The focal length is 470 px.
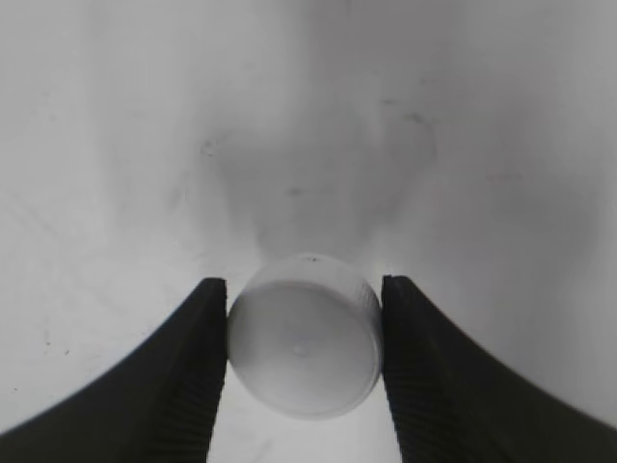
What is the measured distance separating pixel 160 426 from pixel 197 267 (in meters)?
0.083

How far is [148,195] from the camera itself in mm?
142

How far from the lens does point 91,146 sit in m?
0.140

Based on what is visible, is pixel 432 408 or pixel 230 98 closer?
pixel 432 408

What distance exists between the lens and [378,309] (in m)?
0.117

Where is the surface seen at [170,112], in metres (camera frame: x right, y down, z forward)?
(-0.040, -0.029, 0.135)

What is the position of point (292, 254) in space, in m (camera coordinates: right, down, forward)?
(-0.005, 0.012, 0.142)

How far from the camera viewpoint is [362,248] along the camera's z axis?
0.140 m

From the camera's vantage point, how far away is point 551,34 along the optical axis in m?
0.121

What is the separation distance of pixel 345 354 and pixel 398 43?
0.263ft

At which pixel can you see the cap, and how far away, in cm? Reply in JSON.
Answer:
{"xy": [304, 342], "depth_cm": 11.3}

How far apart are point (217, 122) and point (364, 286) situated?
6.2cm

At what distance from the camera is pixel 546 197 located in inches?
5.18

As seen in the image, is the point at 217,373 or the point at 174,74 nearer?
the point at 217,373

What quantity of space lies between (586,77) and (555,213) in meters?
0.036

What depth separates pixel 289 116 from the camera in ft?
0.433

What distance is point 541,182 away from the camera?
0.429 ft
